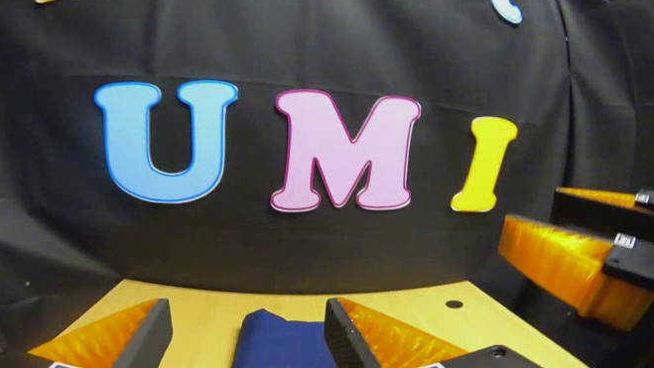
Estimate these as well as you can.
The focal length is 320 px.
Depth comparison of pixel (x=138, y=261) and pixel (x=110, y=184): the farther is pixel (x=138, y=261).
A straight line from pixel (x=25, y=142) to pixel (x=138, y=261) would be 47.2 centimeters long.
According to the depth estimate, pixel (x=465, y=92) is 71.1 centimeters from the camera.
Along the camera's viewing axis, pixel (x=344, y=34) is 60.8 centimeters out.
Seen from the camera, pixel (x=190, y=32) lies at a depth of 54.4 centimeters.
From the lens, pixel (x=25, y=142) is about 52.4 centimeters away.
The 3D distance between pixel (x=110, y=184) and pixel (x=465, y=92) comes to 88.1 centimeters.
